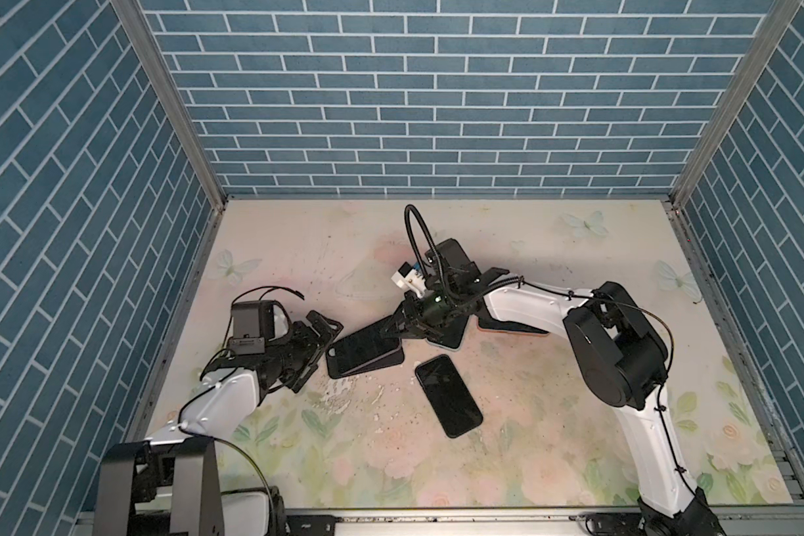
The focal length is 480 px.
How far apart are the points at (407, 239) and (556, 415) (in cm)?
42.4
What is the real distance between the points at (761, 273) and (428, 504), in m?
0.79
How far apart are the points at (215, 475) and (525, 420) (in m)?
0.58
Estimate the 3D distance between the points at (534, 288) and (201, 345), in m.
0.69
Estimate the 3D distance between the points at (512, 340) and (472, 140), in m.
0.47
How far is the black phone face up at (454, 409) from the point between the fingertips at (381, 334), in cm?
19.3
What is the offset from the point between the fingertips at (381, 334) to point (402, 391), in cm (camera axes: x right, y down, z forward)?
3.8, 10.8, 0.1
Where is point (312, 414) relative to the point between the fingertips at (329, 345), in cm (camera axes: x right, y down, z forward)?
-2.7, 12.1, -2.1
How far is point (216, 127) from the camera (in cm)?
111.3
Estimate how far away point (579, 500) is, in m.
0.80
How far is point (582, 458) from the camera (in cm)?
83.8
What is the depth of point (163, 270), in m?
1.03
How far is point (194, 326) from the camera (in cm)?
101.2
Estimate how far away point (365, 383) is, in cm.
92.0
